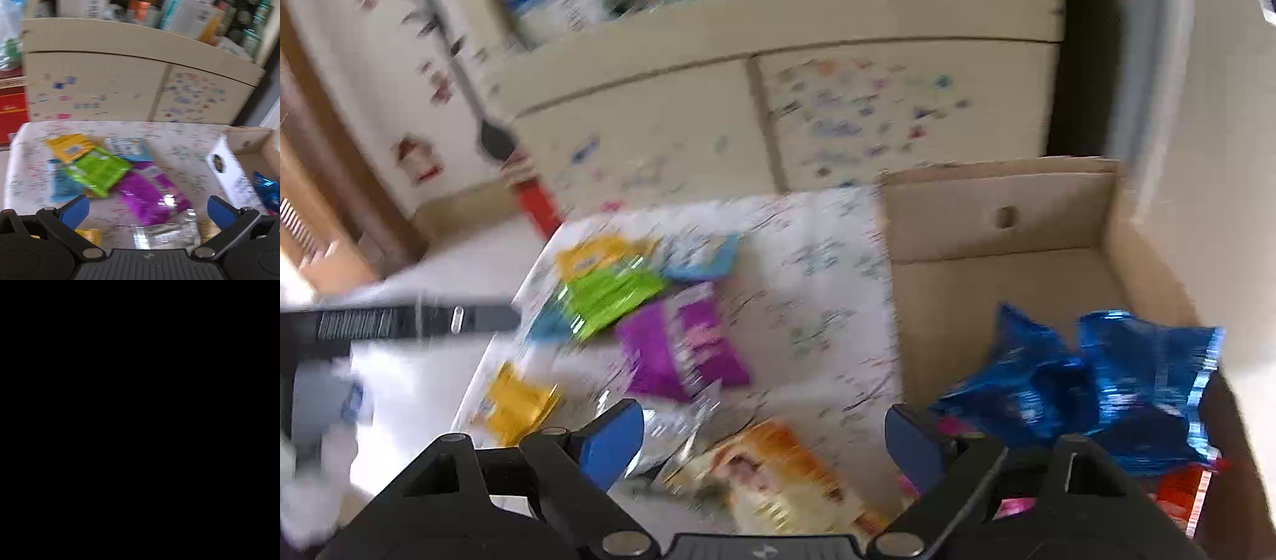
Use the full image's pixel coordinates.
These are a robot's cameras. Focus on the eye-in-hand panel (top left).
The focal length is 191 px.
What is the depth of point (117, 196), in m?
0.280
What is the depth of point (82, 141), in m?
0.312
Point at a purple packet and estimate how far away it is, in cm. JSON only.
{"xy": [151, 198], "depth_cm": 25.8}
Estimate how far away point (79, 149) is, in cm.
29.4
